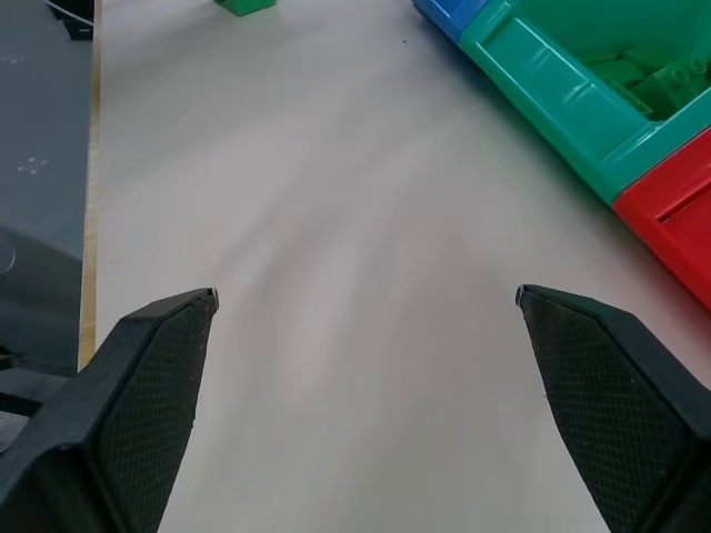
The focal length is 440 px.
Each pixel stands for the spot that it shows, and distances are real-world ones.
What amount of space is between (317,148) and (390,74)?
77 mm

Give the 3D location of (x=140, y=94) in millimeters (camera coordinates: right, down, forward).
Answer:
(-114, -93, 238)

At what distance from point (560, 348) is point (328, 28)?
271 millimetres

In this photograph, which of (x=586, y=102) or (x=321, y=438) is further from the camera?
(x=586, y=102)

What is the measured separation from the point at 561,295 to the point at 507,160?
134 millimetres

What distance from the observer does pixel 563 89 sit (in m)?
0.18

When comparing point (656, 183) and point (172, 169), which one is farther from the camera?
point (172, 169)

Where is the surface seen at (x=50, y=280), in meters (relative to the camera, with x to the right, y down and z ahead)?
(-0.244, 0.013, 0.354)

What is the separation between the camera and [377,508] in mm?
119

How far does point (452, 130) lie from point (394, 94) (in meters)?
0.04

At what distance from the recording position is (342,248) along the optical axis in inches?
6.96

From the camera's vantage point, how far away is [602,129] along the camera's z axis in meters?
0.17

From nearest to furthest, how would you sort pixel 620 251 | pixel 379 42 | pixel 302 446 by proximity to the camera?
1. pixel 302 446
2. pixel 620 251
3. pixel 379 42

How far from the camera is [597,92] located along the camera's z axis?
173 mm

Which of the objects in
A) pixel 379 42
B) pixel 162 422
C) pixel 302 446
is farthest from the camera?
pixel 379 42

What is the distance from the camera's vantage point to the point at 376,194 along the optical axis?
0.20 meters

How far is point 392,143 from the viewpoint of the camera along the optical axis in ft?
0.71

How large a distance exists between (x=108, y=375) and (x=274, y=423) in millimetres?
79

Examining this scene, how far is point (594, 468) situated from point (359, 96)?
0.21 m

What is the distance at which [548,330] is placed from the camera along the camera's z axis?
90 millimetres

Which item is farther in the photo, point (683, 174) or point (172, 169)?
point (172, 169)

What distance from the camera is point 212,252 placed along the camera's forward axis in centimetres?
17.5

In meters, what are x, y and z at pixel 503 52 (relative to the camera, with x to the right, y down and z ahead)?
(0.073, -0.100, 0.205)
